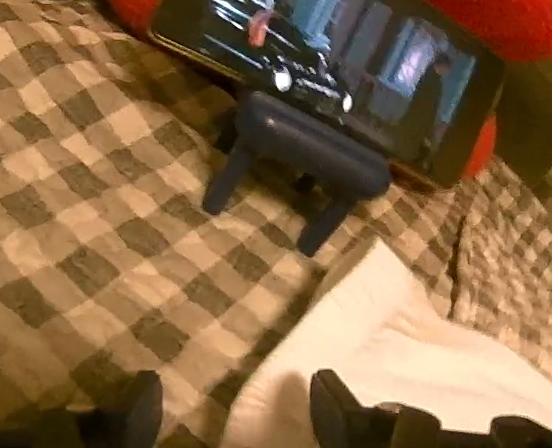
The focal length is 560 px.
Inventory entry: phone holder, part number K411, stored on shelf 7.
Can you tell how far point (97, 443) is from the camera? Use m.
0.091m.
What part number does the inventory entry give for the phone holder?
K411
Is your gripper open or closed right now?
The gripper looks open, with a gap between its dark fingertips.
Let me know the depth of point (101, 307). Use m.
0.174m.
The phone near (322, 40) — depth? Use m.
0.227m.
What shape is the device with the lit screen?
A flat rectangle
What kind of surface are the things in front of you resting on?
A rumpled checked fabric
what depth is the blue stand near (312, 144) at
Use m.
0.226m.
